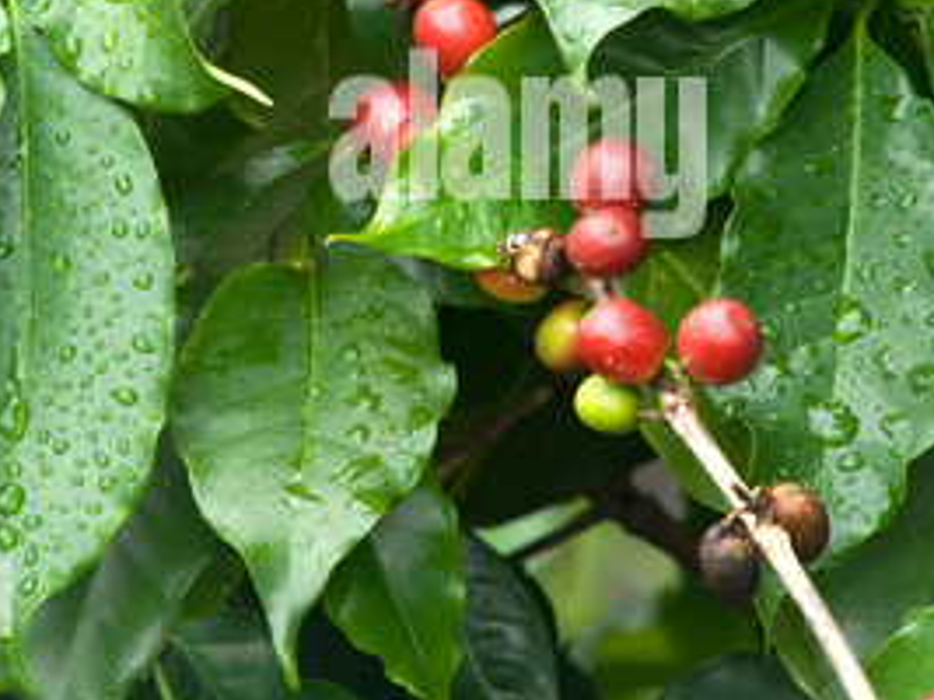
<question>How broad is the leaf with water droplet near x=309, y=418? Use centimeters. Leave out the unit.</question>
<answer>4.8</answer>
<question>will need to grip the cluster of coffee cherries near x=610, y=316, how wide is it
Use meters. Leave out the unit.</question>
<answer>0.039</answer>
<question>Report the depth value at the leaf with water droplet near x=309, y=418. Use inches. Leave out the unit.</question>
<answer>22.1</answer>
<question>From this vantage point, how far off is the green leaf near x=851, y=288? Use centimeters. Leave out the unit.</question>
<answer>54.5</answer>
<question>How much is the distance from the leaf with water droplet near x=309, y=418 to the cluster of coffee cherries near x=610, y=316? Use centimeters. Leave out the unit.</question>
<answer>6.2</answer>
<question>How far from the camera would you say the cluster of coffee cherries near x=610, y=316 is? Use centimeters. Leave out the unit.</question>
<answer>53.7</answer>
